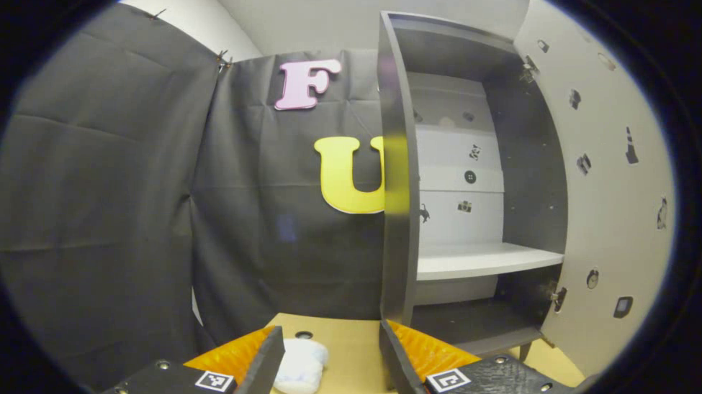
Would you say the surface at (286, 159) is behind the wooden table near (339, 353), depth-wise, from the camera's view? Yep.
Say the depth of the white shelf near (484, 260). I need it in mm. About 394mm.
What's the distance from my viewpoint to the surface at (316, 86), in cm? About 92.9cm.
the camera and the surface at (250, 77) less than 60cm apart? Nope.
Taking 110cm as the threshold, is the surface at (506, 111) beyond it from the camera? Nope.
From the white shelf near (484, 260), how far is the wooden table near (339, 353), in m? About 0.482m.
